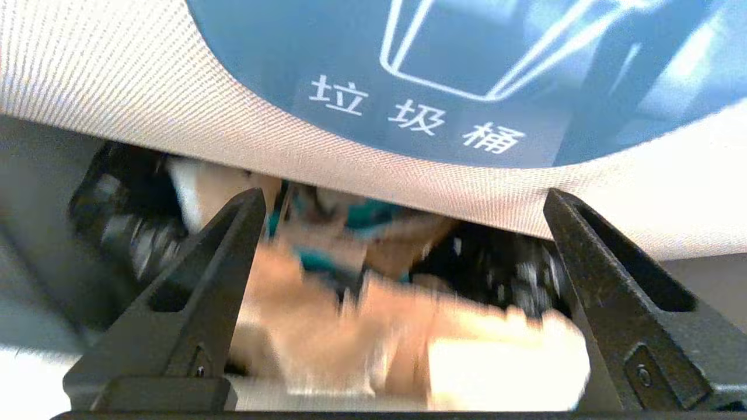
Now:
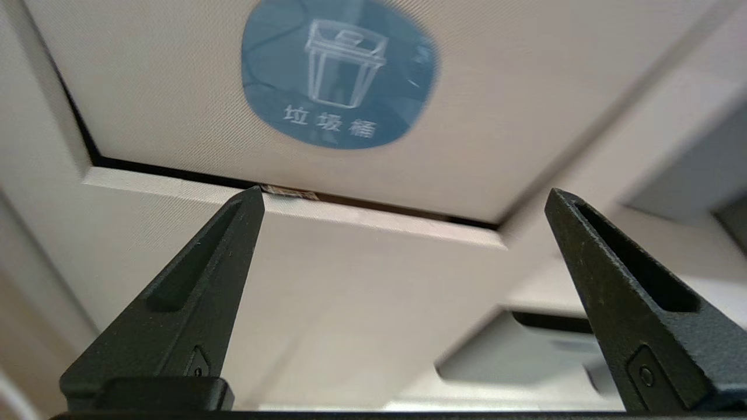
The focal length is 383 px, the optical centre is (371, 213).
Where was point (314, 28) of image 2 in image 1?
out of view
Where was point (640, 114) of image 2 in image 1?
out of view
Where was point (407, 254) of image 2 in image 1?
out of view
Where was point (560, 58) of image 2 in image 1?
out of view
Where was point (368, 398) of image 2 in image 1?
out of view
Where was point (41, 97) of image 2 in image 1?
out of view
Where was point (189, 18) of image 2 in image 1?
out of view
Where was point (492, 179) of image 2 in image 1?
out of view
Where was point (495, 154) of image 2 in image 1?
out of view
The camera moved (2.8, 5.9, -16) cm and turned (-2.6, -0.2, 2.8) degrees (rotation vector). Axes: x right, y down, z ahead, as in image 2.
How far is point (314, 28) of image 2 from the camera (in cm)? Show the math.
Match in image 1: out of view, so can't triangulate
Depth ≈ 17.6 cm
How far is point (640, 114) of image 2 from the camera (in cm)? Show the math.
Match in image 1: out of view, so can't triangulate
Depth ≈ 22.2 cm
